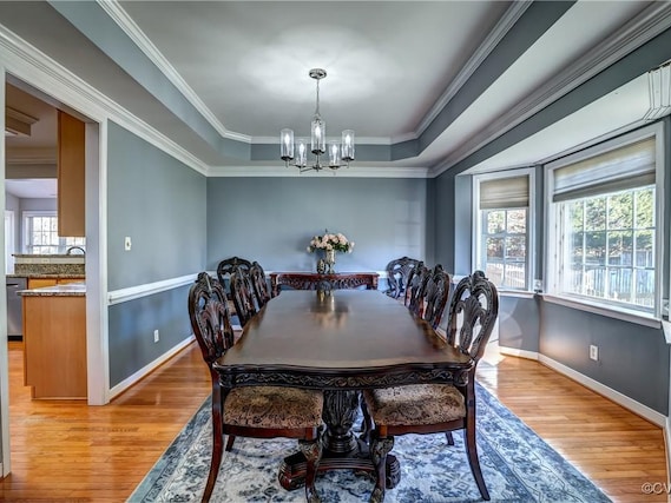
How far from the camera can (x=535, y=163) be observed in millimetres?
3825

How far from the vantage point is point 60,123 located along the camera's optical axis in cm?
307

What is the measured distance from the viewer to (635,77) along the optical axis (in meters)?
1.89

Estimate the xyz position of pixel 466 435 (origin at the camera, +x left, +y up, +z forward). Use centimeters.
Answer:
(-61, -85, 170)

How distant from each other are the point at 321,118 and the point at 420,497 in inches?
137

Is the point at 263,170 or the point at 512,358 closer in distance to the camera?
the point at 512,358

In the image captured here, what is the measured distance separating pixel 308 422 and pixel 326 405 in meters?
0.33

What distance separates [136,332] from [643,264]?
4173mm

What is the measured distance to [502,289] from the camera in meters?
4.17

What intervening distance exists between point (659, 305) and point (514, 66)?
6.21 feet

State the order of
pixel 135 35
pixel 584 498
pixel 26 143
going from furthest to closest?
pixel 26 143
pixel 135 35
pixel 584 498

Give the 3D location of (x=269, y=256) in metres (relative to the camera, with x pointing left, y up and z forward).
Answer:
(0.93, -0.07, 5.23)

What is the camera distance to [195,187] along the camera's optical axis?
4.76 m

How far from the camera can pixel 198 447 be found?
7.19 ft

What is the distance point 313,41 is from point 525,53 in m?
1.33

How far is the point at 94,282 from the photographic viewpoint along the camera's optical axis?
9.24 ft

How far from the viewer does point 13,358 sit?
3.99 meters

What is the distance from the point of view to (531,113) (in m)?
2.81

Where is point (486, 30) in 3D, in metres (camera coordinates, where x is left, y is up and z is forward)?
(-0.94, 1.38, 2.29)

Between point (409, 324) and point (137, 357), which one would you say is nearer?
point (409, 324)

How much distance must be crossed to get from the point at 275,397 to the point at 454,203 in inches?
141

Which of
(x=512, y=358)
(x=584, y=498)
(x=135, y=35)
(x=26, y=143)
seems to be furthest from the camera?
(x=26, y=143)

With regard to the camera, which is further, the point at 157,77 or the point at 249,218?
the point at 249,218
